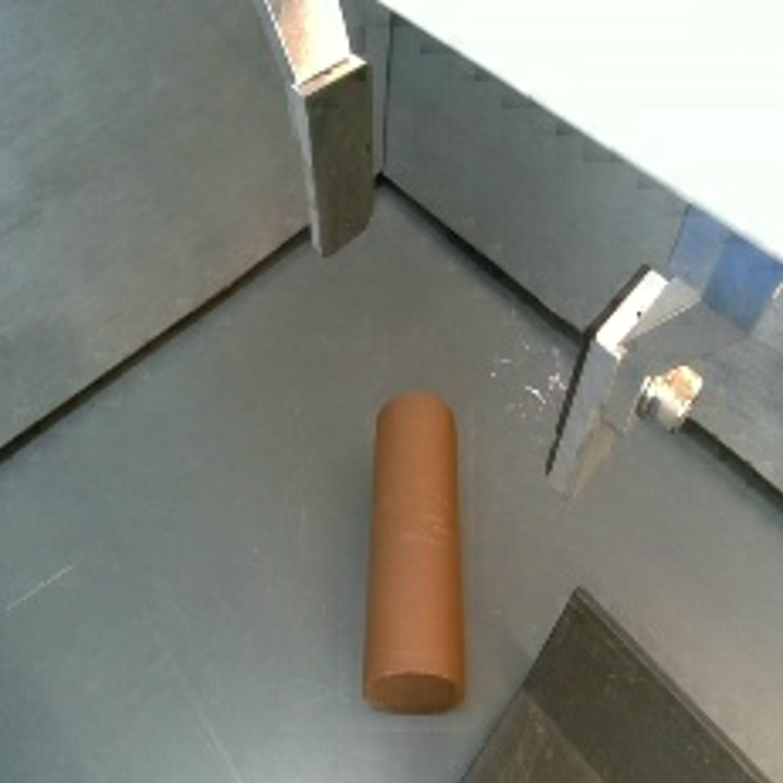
Question: Let me know the depth of the small orange-brown cylindrical peg at pixel (x=415, y=557). No need to be exact.
Answer: 8 inches

